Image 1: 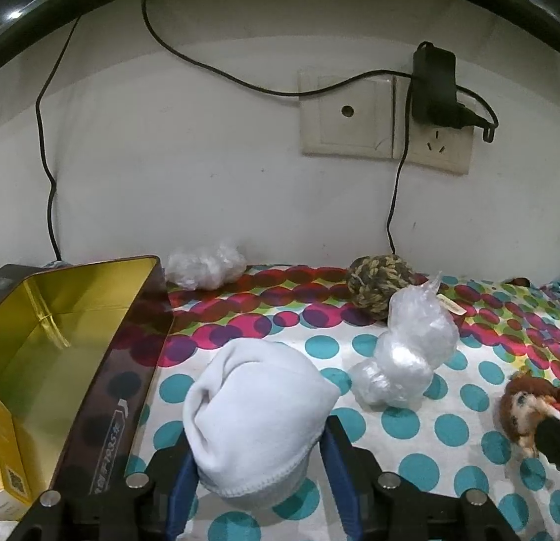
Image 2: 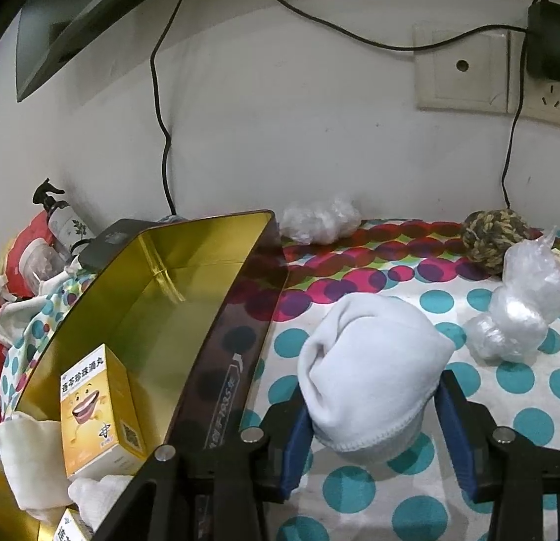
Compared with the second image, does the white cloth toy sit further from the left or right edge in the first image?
Right
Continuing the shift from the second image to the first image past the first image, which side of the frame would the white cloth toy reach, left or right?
Left
